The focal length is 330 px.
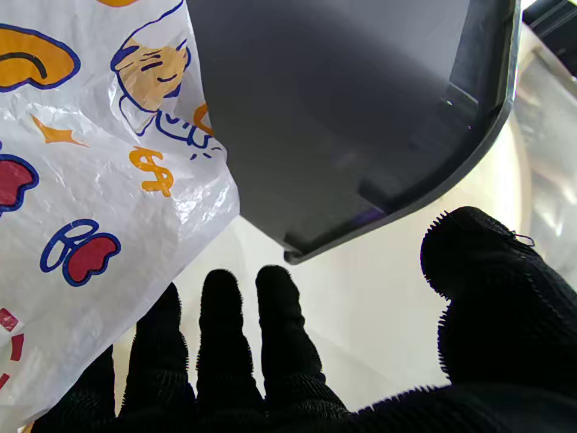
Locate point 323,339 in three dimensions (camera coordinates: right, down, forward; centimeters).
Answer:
(4.7, 17.6, 48.1)

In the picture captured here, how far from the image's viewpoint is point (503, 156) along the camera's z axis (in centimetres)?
75.0

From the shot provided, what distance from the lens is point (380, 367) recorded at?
1.616 feet

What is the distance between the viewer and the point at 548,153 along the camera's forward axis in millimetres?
839

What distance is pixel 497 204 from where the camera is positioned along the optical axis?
0.685 metres

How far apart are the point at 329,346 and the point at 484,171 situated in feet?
1.618

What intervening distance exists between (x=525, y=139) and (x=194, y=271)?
81.6 cm

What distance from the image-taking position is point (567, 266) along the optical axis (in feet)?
2.318

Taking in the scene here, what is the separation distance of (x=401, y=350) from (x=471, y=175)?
0.391 metres

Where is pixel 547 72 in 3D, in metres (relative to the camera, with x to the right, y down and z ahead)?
(0.691, -0.388, 0.980)

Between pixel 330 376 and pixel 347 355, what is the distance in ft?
0.131

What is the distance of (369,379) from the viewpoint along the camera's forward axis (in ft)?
1.576

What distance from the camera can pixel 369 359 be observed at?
49.2 cm

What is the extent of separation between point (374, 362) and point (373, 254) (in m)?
0.168

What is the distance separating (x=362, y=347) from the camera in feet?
1.628

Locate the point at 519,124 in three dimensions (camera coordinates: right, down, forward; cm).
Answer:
(53.9, -21.6, 85.3)

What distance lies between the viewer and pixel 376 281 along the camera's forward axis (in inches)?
21.67
